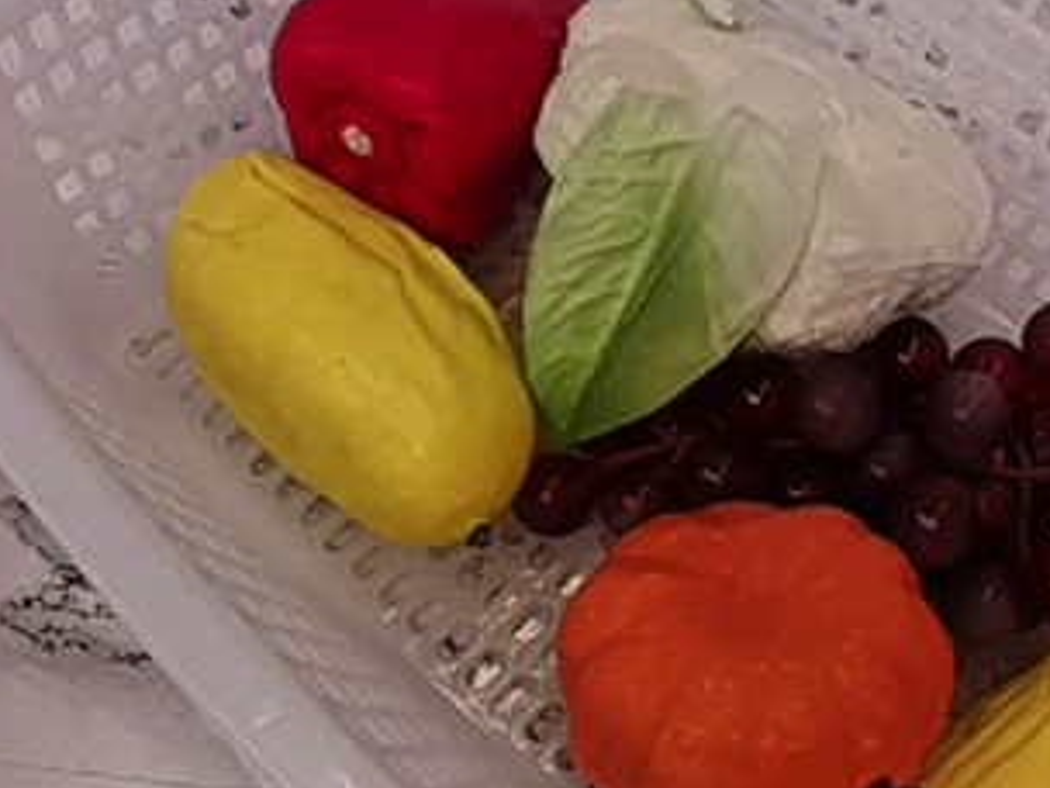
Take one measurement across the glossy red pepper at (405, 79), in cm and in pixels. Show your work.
Real size ≈ 6.8 cm
Opposite edges: (276, 41), (534, 118)
Size in the image = √((534 − 276)² + (118 − 41)²) = 269 px
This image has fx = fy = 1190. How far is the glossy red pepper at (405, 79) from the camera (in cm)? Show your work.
Distance = focal length × real size ÷ size in the image = 1190 × 6.8 ÷ 269 = 30.1 cm
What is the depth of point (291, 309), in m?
0.253
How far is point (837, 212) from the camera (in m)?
0.252
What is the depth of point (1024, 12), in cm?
29.3
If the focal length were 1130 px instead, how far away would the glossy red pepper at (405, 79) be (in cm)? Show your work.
Distance = focal length × real size ÷ size in the image = 1130 × 6.8 ÷ 269 = 28.6 cm
